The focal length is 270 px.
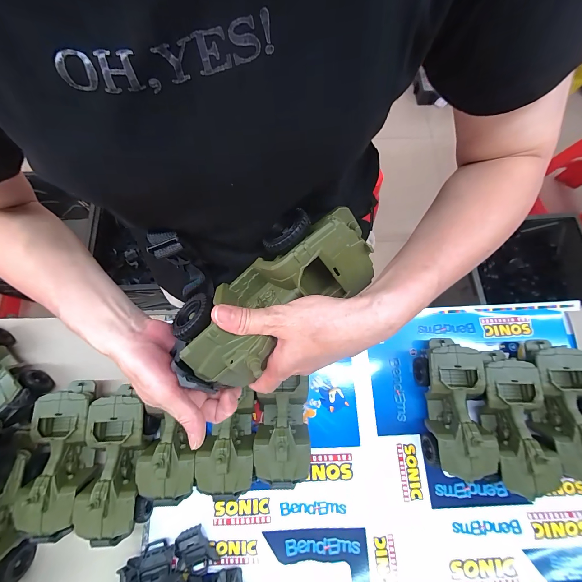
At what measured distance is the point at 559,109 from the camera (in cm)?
20.6

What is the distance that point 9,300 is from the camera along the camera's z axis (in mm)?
1095

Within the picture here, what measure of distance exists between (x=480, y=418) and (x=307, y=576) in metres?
0.347

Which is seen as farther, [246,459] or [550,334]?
[550,334]

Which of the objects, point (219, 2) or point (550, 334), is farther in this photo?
point (550, 334)

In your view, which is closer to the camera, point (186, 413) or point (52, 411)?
point (186, 413)

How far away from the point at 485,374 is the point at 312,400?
0.263 meters

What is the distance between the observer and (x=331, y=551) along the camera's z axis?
399 millimetres

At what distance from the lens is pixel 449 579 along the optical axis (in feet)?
1.279

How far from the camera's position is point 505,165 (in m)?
0.222

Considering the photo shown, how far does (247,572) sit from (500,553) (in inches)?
14.34

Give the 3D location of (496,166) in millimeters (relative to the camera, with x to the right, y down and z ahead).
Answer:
(169, -102, 226)

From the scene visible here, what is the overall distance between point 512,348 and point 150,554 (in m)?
0.653

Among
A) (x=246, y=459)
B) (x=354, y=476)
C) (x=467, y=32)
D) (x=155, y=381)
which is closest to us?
(x=467, y=32)

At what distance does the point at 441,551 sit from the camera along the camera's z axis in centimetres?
39.7

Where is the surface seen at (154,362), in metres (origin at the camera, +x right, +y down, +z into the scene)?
(-0.114, 0.060, 0.231)

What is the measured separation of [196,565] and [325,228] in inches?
19.92

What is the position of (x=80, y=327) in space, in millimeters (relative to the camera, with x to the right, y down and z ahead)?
(-184, 32, 240)

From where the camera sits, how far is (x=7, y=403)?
399mm

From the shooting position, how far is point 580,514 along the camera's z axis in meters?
0.407

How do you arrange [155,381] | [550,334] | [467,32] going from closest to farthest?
[467,32], [155,381], [550,334]

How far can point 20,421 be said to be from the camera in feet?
1.461

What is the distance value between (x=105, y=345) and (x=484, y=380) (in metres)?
0.483
